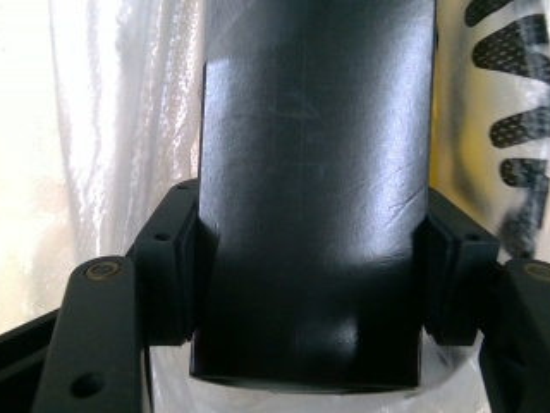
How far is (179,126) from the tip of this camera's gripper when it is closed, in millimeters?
61

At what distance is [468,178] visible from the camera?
4.77 inches

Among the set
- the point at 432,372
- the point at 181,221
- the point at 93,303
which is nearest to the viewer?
the point at 93,303

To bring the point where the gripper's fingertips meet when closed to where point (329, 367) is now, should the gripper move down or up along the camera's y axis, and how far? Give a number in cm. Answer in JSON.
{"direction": "down", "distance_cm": 3.4}

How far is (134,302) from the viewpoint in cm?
6.4

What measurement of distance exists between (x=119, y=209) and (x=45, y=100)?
1.92 inches

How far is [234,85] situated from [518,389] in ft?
0.277

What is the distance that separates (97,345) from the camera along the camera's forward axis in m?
0.055

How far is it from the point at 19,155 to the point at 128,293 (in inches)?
4.20

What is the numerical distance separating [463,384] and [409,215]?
0.085 m

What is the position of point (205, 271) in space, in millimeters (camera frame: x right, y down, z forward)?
(-17, 15, 89)

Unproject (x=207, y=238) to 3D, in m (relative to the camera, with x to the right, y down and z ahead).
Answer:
(-0.016, 0.008, 0.089)

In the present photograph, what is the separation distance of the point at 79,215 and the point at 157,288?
3.13 inches

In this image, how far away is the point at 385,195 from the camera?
0.287 ft

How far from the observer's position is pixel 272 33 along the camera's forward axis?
3.46 inches

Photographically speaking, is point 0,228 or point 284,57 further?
point 0,228

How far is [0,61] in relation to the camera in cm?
13.7

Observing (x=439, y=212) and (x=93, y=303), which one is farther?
(x=439, y=212)

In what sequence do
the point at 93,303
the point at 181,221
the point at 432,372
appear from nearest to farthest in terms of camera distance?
1. the point at 93,303
2. the point at 181,221
3. the point at 432,372

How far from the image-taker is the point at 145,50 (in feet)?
0.449

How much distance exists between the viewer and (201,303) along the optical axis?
88mm

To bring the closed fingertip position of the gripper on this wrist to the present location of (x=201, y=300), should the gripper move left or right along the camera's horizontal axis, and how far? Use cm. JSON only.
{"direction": "left", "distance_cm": 2.7}

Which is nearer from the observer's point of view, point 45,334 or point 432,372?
point 45,334

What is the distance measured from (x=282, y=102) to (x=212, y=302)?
0.163 ft

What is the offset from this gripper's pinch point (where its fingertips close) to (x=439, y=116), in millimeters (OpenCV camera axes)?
(46, -32, 13)

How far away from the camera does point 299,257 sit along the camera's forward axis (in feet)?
0.286

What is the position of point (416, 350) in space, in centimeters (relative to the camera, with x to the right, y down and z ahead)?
(3.3, 3.3, 8.5)
